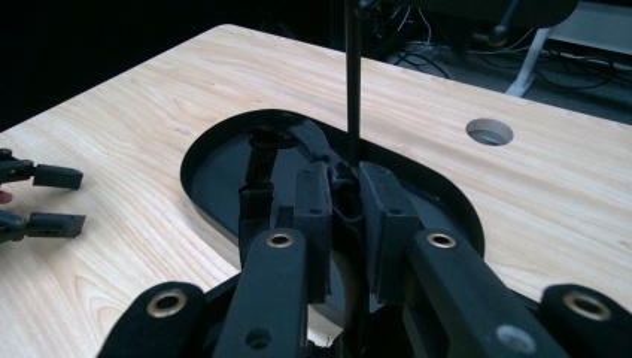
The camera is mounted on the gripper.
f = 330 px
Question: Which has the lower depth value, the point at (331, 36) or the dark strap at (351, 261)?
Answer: The dark strap at (351, 261).

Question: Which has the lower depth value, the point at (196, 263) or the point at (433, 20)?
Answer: The point at (196, 263).

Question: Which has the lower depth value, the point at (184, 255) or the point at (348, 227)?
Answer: The point at (348, 227).

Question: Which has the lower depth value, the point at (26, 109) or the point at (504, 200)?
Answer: The point at (504, 200).

